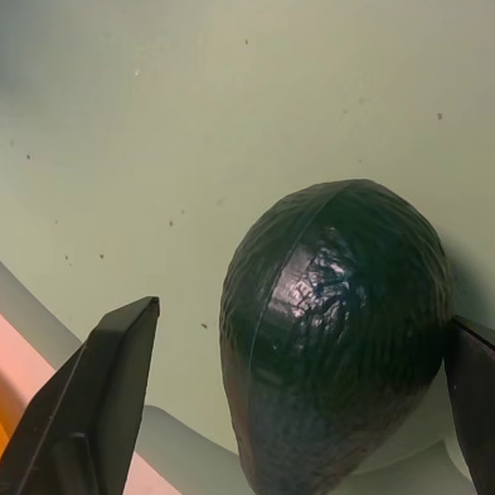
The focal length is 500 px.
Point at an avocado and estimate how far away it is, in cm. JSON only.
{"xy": [335, 314], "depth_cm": 9.7}
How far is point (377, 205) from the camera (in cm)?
10.6
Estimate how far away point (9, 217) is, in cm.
21.4
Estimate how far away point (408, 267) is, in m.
0.102
